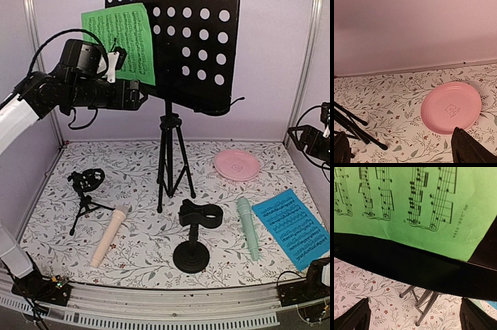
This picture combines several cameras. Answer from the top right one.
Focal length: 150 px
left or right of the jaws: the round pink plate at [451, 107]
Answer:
Right.
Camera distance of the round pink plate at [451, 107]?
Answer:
46.1 cm.
